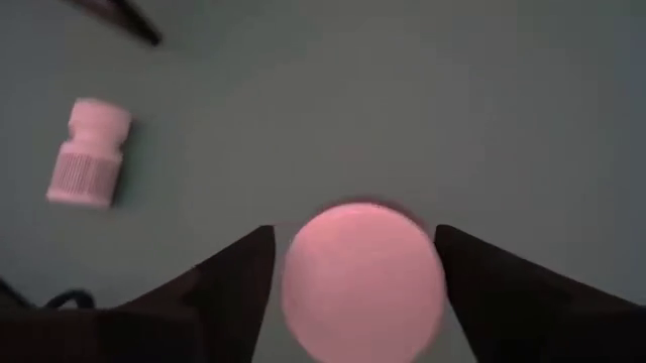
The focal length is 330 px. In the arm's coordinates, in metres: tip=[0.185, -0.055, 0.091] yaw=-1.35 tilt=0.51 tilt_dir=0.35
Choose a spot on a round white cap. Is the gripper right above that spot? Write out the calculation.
Round white cap: pixel (364, 280)
Going straight down, the gripper lands at: (356, 241)
Error right in the image ≈ 0.002 m
Error up in the image ≈ -0.012 m
Image right, in the arm's axes = (cos(yaw), sin(yaw)) = (cos(-1.35), sin(-1.35)) = (0.219, -0.976)
Image up, in the arm's axes = (-sin(yaw), cos(yaw)) = (0.976, 0.219)
Move = error right × image right + error up × image up = 0.002 × (0.219, -0.976) + (-0.012) × (0.976, 0.219) = (-0.011, -0.005) m
New position = tip + move = (0.185, -0.055) + (-0.011, -0.005) = (0.174, -0.060) m
Distance to move = √((-0.011)² + (-0.005)²) = 0.012 m
Lined up (within 0.02 m)? 0.012 < 0.02, so yes
